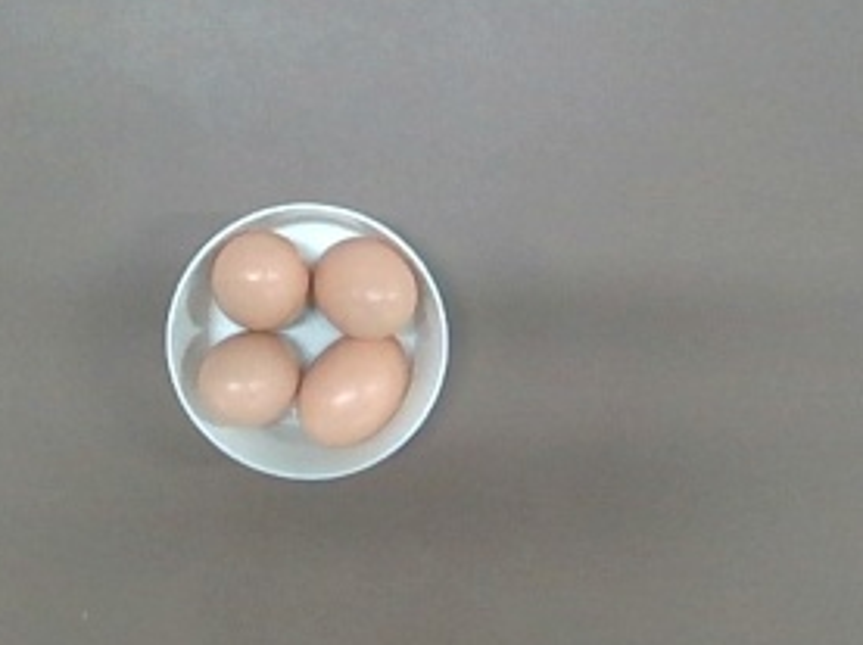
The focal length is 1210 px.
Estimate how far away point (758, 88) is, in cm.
53.8
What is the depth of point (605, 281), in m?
0.55
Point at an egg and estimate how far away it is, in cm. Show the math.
Location: (353, 391)
Edge pixels: (355, 338), (355, 444)
Apparent span = 444 - 338 = 106 px
True span ~ 4.5 cm
Distance from the camera = focal length * true span / apparent span = 1210 * 4.5 / 106 = 51.4 cm
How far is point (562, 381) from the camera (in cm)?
55.8
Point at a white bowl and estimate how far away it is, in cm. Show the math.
Location: (269, 447)
Edge pixels: (169, 341), (447, 341)
Apparent span = 447 - 169 = 278 px
True span ~ 11.9 cm
Distance from the camera = focal length * true span / apparent span = 1210 * 11.9 / 278 = 51.8 cm
